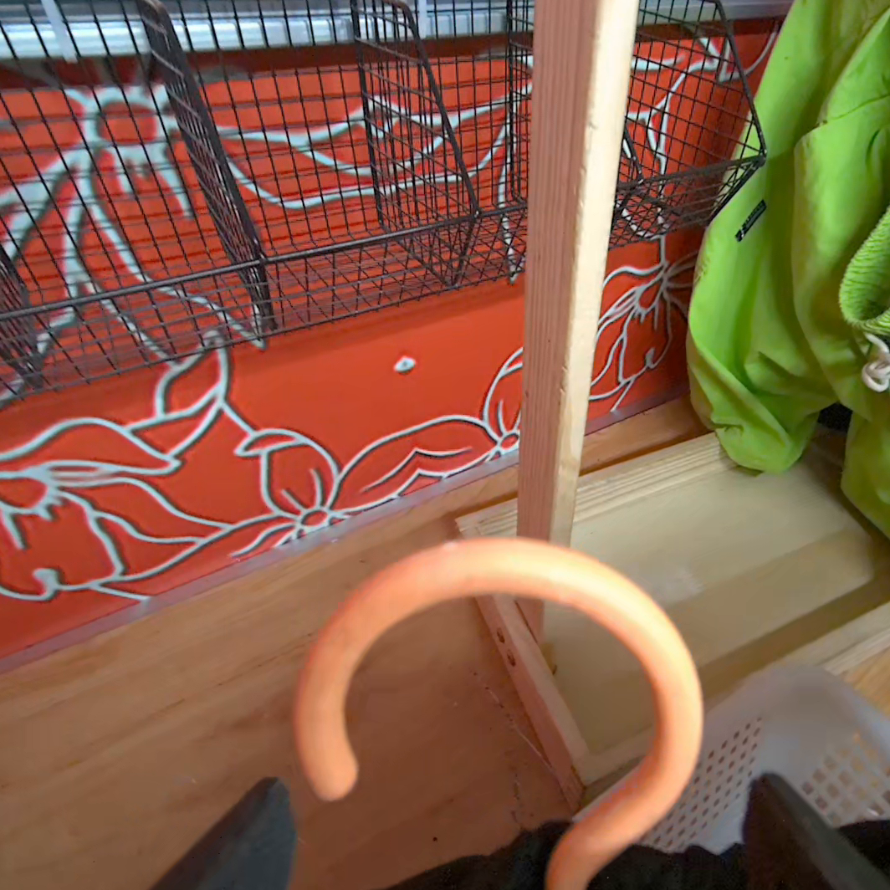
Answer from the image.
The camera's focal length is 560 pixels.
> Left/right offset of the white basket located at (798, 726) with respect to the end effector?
right: 18.0 centimeters
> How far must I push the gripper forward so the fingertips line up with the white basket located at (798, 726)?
19.2 centimeters
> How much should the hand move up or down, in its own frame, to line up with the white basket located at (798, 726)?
down: 20.1 centimeters
